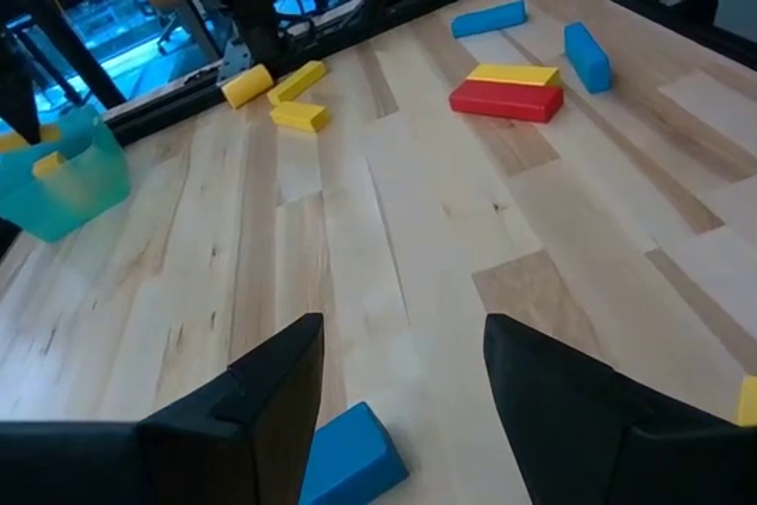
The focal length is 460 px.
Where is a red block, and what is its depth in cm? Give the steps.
Position in the image: (481, 97)
Opposite edges: (449, 96), (559, 105)
Apparent size = √((559 - 449)² + (105 - 96)²) = 110 px
Actual size ≈ 9.3 cm
Depth = focal length · actual size / apparent size = 460 · 9.3 / 110 = 38.9 cm
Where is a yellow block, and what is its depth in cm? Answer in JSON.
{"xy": [288, 90], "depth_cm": 53.8}
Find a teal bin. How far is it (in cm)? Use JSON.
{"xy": [48, 204], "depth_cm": 49.0}
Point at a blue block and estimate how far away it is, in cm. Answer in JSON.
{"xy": [588, 56], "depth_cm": 34.3}
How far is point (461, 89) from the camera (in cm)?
39.8
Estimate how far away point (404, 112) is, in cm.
43.3
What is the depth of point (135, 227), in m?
0.466
